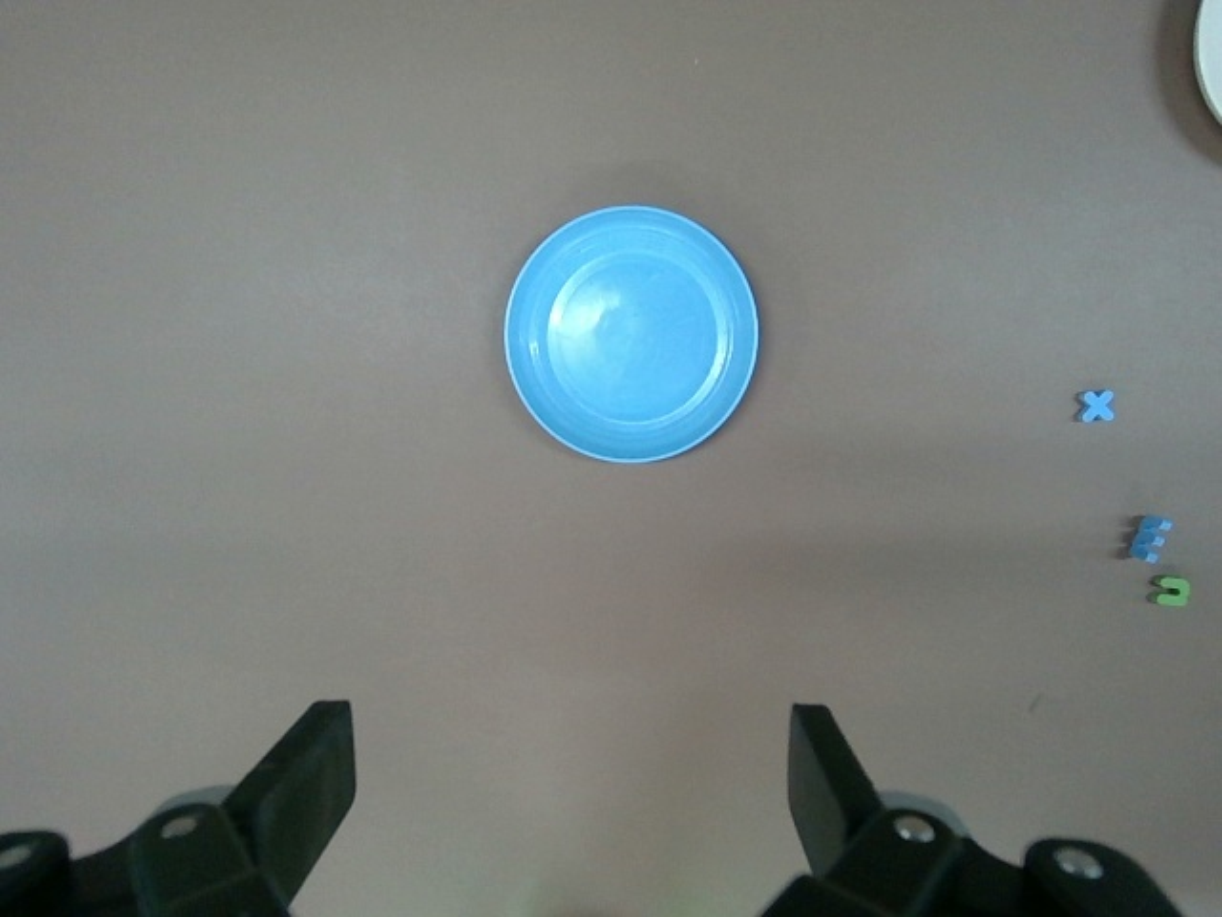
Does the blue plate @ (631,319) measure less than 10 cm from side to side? No.
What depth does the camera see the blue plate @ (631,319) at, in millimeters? 597
